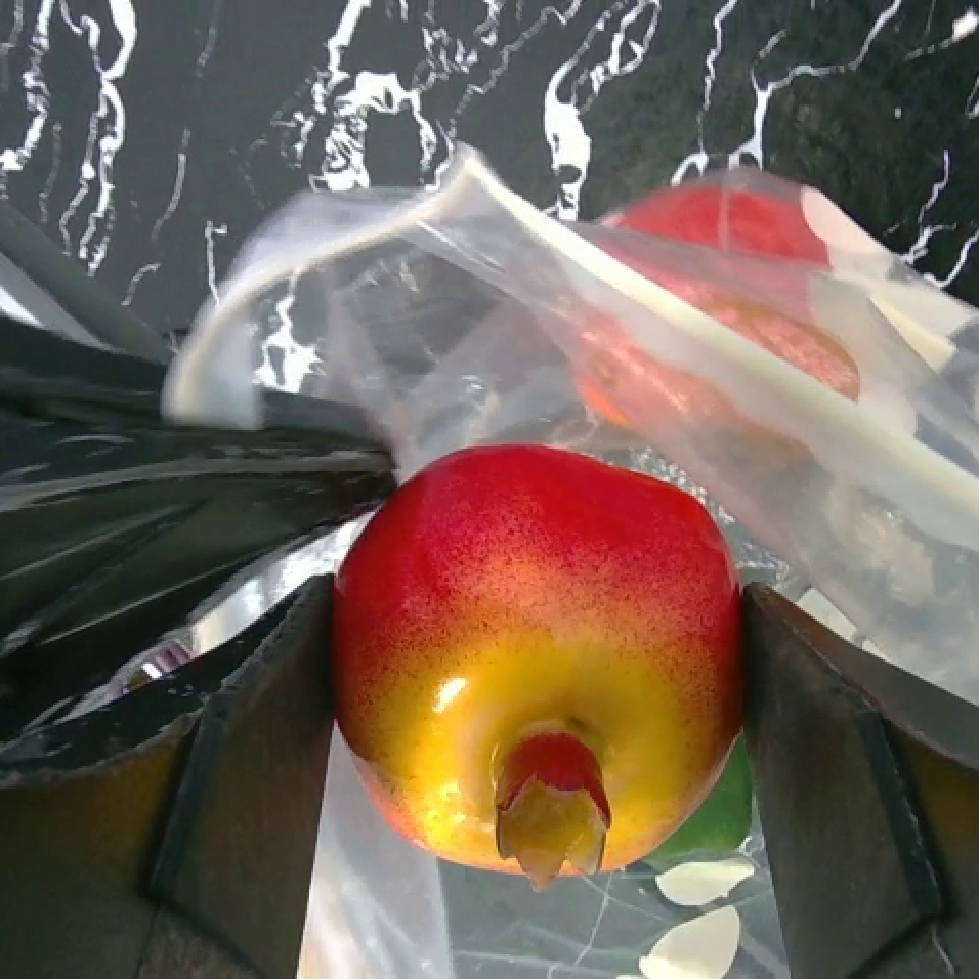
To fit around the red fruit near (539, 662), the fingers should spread 6 centimeters.
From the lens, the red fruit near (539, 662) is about 11 centimeters away.
